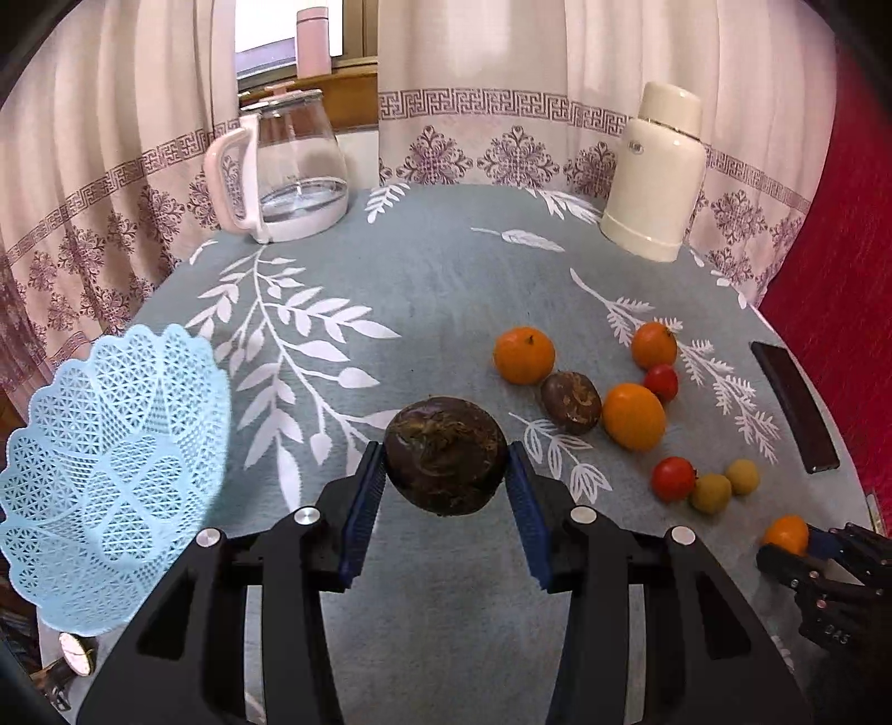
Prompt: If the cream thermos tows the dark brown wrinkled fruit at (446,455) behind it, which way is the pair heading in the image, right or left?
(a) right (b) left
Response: a

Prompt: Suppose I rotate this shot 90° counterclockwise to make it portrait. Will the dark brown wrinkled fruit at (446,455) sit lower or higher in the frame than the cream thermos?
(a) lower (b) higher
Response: a

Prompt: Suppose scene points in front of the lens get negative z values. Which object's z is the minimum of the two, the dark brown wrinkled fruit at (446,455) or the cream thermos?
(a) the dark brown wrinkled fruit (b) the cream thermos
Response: b

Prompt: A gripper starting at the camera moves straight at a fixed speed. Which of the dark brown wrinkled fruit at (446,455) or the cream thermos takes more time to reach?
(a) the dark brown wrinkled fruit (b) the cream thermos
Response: b

